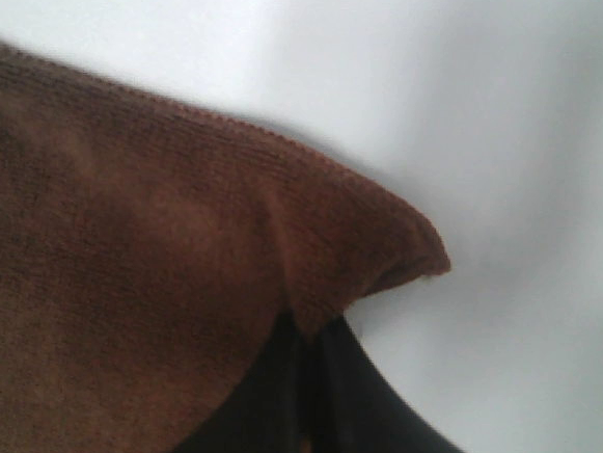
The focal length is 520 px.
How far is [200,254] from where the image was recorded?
0.123 meters

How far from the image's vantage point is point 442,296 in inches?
4.93

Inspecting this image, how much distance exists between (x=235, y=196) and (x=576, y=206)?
0.261 ft

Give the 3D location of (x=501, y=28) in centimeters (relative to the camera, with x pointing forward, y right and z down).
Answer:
(11.5, 4.4, -4.4)

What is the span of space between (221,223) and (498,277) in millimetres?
67

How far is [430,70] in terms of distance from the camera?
116 millimetres

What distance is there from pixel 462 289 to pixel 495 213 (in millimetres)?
20

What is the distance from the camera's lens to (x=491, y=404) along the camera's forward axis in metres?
0.130

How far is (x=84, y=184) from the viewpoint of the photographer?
0.397 feet

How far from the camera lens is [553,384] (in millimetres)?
129

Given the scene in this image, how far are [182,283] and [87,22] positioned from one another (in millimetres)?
61

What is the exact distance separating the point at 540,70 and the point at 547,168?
0.87 inches

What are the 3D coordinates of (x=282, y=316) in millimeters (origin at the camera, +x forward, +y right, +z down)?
(115, -4, 20)

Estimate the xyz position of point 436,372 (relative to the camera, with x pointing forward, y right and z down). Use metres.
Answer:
(0.128, 0.033, 0.036)

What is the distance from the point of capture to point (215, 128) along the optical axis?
11.8 cm

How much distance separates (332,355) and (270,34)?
0.228 feet

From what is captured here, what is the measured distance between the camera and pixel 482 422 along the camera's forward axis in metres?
0.130

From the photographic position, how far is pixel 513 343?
5.01 inches
